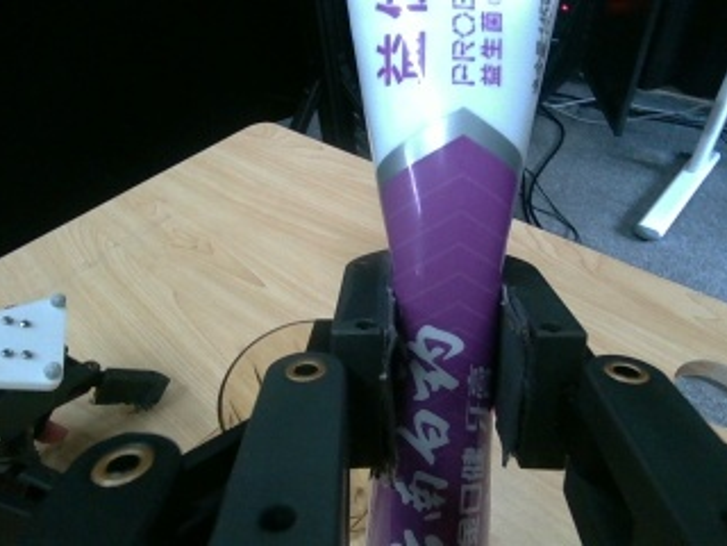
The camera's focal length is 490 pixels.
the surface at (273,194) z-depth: 51 cm
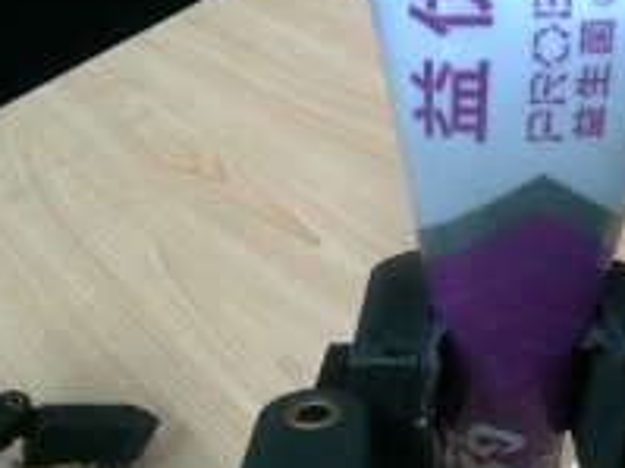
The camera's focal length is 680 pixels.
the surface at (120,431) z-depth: 25 cm
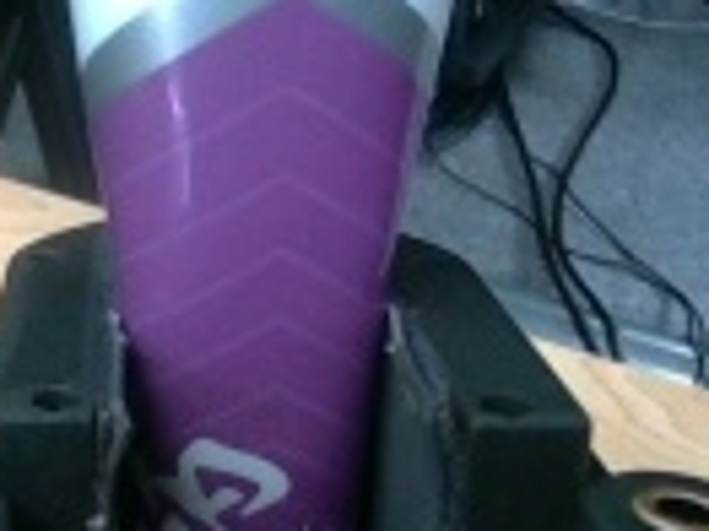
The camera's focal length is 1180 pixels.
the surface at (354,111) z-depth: 8 cm
